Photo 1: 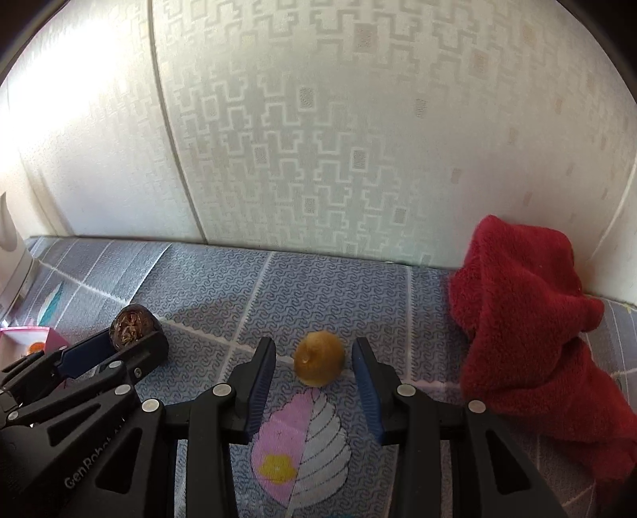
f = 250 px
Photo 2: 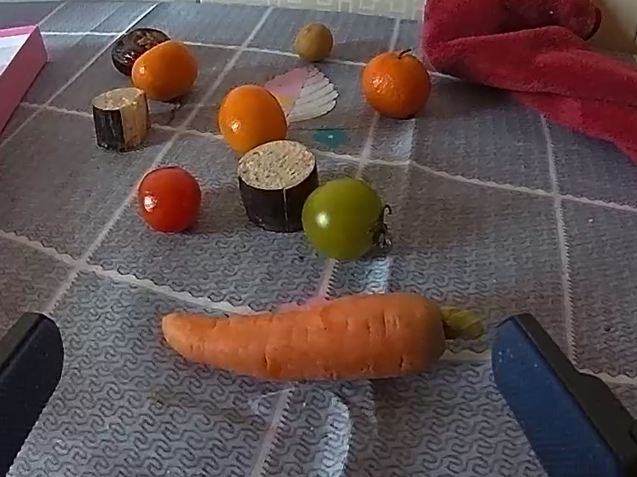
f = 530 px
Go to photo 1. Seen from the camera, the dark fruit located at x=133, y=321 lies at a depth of 12.1 cm.
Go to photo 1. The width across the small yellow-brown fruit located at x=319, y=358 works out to 2.7 cm.
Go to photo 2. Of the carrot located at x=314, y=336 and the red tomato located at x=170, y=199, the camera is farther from the red tomato.
